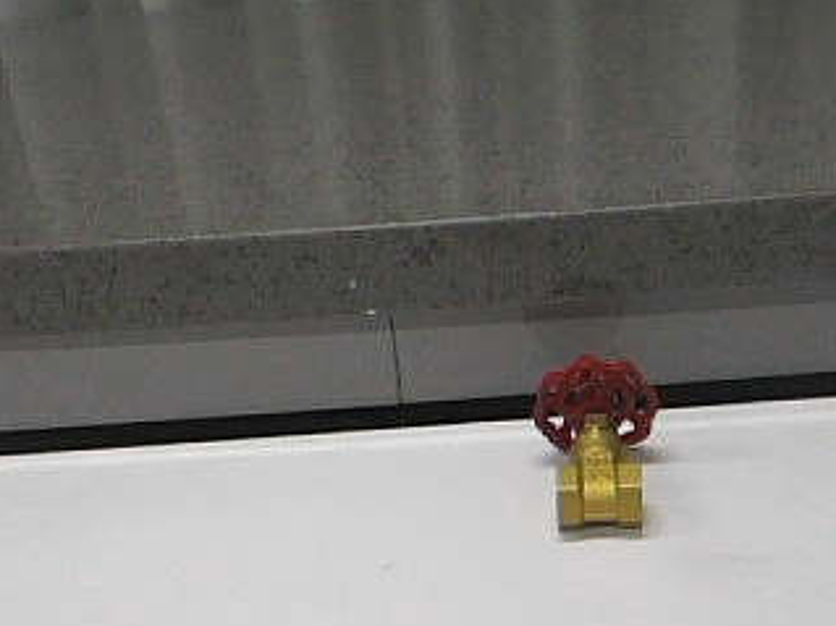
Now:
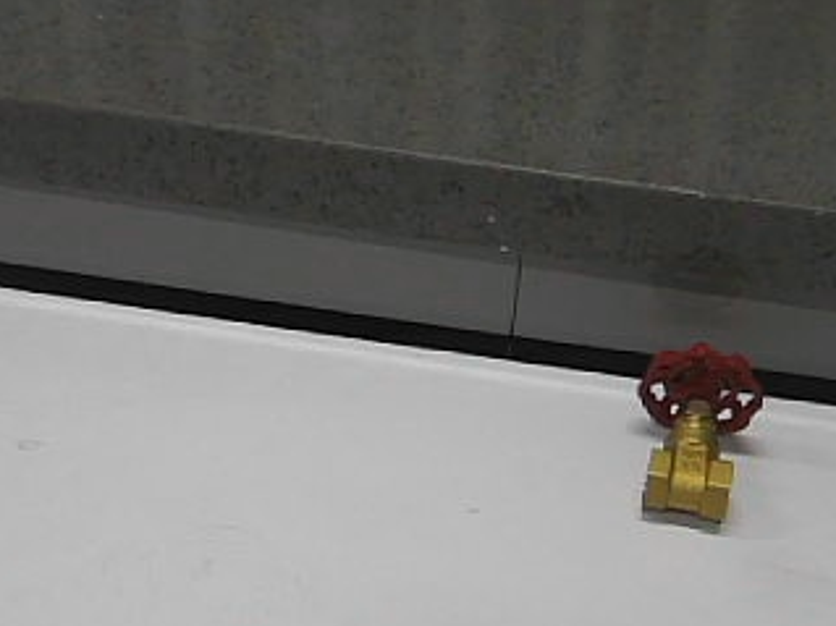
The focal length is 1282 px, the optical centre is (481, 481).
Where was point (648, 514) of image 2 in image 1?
[565, 534]
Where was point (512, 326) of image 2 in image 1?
[400, 394]
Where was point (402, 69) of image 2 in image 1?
[242, 173]
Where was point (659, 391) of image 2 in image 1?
[556, 420]
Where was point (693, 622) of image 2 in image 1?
[630, 622]
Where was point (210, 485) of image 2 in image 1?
[109, 599]
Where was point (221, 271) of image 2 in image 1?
[94, 398]
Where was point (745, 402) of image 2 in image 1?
[642, 408]
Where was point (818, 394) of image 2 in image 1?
[710, 397]
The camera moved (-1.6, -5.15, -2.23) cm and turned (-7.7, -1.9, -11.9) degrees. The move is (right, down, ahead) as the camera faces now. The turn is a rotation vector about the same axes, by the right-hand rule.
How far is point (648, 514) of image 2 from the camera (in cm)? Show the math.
Same point in image 1: (565, 534)
Lens distortion: small
With the camera's turn undone = (565, 534) rotated by (7.7, 1.9, 11.9) degrees = (613, 383)
Shift in y = 383 - 514 = -131 px
Pixels from centre = 383 - 481 = -98 px
Depth = (focal length * move down - pixels from centre * move ahead) / shift = (1282 * (-5.15) - (-98) * (-2.23)) / (-131) = (-6602.3 - 218.54) / (-131) = -6820.84 / (-131) = 52.1 cm
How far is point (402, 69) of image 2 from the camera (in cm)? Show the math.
Same point in image 1: (242, 173)
Lens distortion: small
With the camera's turn undone = (242, 173) rotated by (7.7, 1.9, 11.9) degrees = (365, -54)
Shift in y = -54 - 69 = -123 px
Pixels from centre = -54 - 481 = -535 px
Depth = (focal length * move down - pixels from centre * move ahead) / shift = (1282 * (-5.15) - (-535) * (-2.23)) / (-123) = (-6602.3 - 1193.05) / (-123) = -7795.35 / (-123) = 63.4 cm
